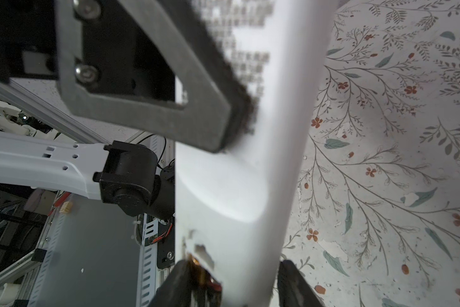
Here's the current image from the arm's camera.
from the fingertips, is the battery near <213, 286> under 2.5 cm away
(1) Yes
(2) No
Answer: 1
